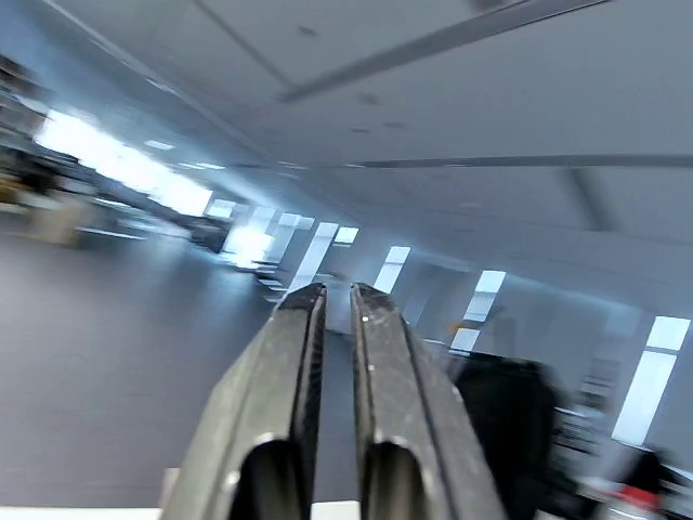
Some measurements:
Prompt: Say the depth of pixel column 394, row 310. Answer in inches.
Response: 2.9 inches

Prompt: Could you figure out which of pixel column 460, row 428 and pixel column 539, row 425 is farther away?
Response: Pixel column 539, row 425

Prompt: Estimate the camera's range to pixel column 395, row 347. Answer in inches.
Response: 2.6 inches

